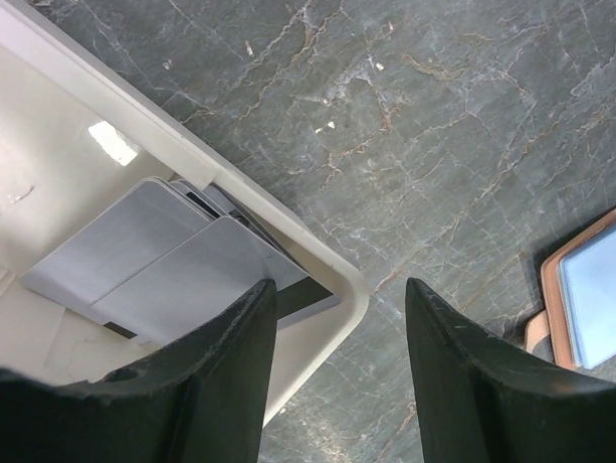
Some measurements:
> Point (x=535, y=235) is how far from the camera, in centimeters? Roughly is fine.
Around 23 centimeters.
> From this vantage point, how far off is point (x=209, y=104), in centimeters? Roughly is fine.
Looks like 17 centimeters.
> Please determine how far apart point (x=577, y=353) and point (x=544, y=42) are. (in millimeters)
~194 millimeters
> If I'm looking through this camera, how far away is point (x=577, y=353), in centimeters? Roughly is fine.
It's about 27 centimeters away.
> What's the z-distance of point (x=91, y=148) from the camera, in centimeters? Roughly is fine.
16 centimeters or so.
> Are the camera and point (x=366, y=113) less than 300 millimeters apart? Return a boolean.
True
